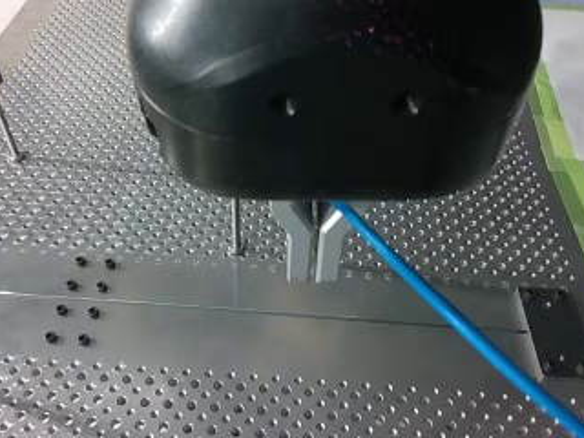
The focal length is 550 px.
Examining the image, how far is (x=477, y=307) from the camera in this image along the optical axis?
1.828ft

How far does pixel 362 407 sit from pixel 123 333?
0.747 feet

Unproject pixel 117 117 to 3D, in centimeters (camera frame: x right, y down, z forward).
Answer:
(-23.2, -13.5, 73.5)

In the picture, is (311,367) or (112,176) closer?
(311,367)

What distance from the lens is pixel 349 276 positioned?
0.574 meters

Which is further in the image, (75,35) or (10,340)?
(75,35)

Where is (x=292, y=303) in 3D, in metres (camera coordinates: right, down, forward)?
(0.001, 0.084, 0.546)

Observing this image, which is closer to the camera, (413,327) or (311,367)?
(311,367)

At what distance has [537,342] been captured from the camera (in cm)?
52.4

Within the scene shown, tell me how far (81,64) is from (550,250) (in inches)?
26.70

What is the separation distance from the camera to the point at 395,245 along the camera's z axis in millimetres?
607

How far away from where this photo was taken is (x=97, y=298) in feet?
1.759

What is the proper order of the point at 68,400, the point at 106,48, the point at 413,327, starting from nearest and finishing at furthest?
1. the point at 68,400
2. the point at 413,327
3. the point at 106,48

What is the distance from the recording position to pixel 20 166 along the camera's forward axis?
0.659m

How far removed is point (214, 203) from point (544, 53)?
0.620m

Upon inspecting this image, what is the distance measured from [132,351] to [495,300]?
35.7 centimetres

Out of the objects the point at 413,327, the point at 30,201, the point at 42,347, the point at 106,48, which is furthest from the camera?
the point at 106,48

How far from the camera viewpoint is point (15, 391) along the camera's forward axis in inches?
18.31

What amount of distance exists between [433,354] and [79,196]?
42.1 cm

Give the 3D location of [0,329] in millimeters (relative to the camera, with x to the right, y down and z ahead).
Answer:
(-270, 103, 505)

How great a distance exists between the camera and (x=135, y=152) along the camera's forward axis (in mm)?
689

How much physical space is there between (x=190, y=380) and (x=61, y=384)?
0.111 meters

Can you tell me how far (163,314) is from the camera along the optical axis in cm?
52.8
